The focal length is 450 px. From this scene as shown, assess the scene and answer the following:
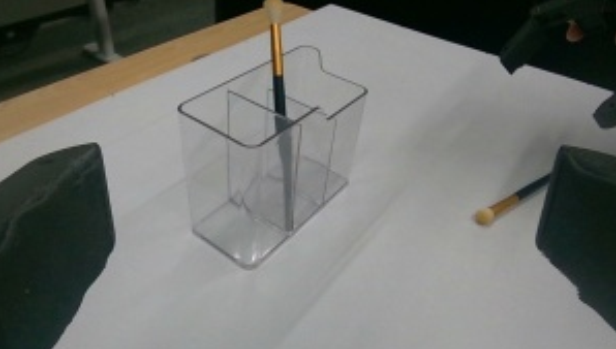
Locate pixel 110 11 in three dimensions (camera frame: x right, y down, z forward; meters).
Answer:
(-1.056, -0.872, 2.362)

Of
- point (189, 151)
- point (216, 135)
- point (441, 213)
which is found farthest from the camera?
point (441, 213)

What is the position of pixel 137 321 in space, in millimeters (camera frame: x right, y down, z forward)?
(-101, 87, 261)

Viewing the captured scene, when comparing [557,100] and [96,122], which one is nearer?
[96,122]

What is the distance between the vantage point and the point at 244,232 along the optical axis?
0.280 m

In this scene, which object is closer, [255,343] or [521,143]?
[255,343]

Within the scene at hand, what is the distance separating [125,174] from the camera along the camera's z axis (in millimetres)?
361

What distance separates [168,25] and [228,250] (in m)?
2.238

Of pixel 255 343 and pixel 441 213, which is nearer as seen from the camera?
pixel 255 343

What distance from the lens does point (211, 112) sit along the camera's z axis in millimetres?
282

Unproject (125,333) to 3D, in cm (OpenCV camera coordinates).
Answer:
(-10.6, 9.2, 25.4)

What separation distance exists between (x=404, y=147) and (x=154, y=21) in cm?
222.1

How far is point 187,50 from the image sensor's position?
0.585m

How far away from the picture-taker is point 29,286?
0.060 m

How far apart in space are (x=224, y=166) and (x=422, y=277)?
0.507 feet

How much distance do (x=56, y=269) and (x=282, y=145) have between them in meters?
0.193

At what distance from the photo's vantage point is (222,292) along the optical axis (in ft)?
0.925

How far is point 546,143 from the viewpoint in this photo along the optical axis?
17.87 inches

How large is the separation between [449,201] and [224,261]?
0.624 feet

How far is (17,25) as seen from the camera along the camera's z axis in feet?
6.453

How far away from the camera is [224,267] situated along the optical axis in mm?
298

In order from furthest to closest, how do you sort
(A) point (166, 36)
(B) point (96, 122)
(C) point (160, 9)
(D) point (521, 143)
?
(C) point (160, 9)
(A) point (166, 36)
(D) point (521, 143)
(B) point (96, 122)

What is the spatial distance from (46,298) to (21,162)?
14.21 inches
